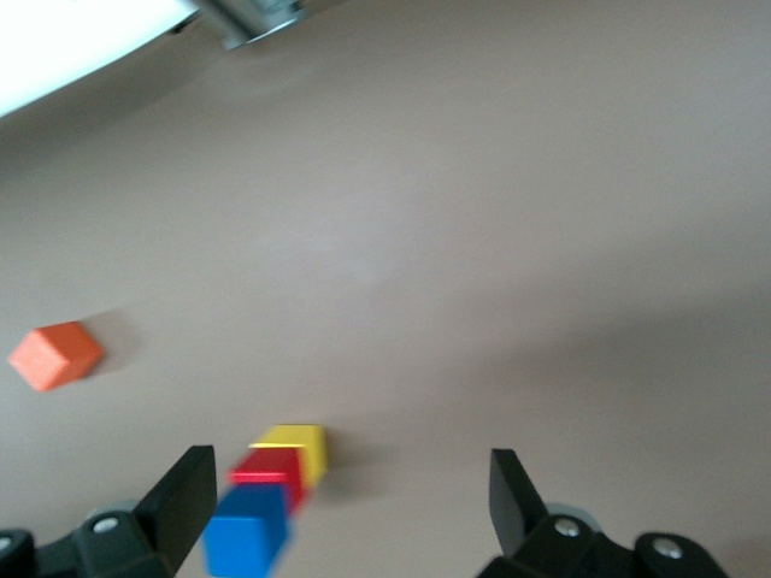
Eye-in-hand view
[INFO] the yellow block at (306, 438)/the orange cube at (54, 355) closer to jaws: the yellow block
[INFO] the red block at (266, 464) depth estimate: 0.403 metres
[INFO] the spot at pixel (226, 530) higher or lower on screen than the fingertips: lower
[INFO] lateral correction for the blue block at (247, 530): left
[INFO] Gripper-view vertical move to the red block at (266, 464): down
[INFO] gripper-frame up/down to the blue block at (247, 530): down by 0.135 metres
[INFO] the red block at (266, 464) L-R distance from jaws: left by 0.093 metres
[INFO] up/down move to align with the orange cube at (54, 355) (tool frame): down by 0.041 metres
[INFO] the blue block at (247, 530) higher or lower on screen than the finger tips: lower
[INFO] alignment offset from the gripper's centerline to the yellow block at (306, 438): left by 0.065 metres, down by 0.114 metres
